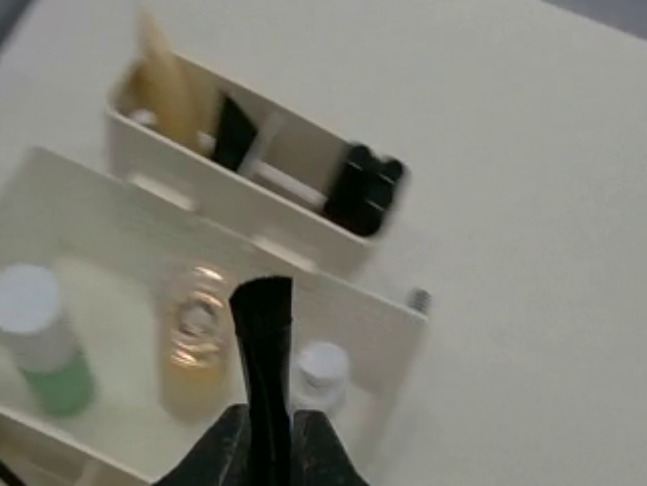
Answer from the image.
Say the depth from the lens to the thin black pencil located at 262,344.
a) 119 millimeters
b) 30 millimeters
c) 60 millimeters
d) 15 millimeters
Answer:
a
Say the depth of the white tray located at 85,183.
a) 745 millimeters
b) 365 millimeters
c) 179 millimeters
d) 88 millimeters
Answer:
b
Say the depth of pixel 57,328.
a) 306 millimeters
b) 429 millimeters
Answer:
a
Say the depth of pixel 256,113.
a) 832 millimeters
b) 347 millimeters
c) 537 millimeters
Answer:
b
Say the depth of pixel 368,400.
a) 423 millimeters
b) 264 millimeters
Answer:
a
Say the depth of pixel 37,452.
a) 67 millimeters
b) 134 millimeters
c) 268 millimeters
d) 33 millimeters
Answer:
c
